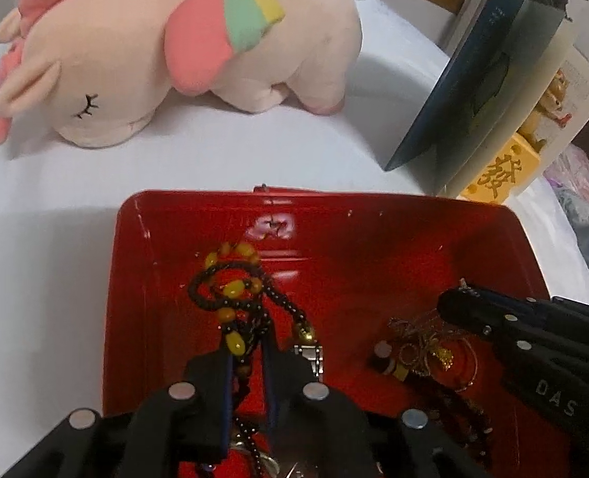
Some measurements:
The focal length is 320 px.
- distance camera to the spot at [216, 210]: 14.5cm
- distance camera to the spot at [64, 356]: 13.3cm
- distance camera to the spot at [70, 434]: 5.0cm
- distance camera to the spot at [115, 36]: 13.1cm
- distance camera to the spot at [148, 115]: 21.7cm
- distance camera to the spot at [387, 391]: 17.5cm
